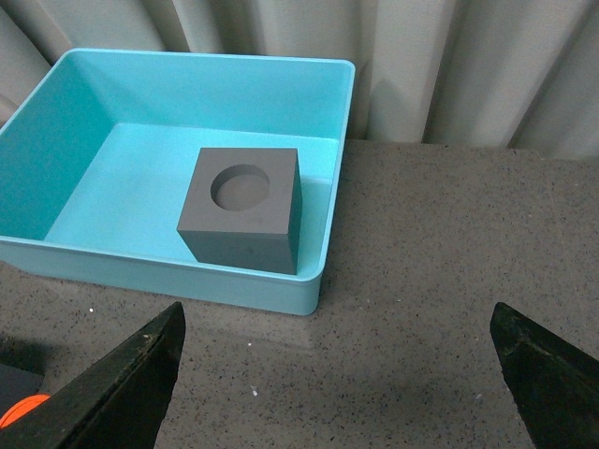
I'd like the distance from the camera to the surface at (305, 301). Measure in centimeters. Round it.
29
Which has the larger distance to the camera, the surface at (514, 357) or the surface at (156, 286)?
surface at (156, 286)
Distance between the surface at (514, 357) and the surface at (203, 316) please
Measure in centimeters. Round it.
29
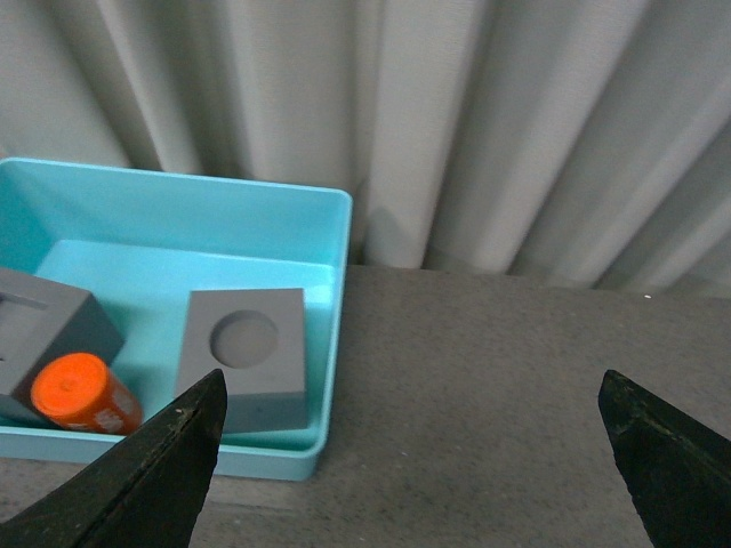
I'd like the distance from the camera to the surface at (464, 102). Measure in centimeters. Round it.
36
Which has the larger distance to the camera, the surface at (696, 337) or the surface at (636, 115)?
surface at (696, 337)
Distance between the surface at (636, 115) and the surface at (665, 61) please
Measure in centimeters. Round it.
5
